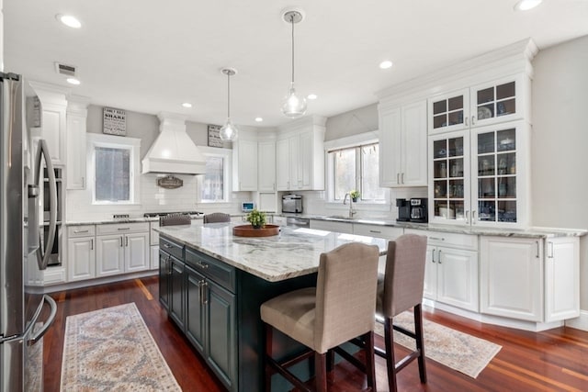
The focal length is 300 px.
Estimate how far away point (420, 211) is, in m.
3.736
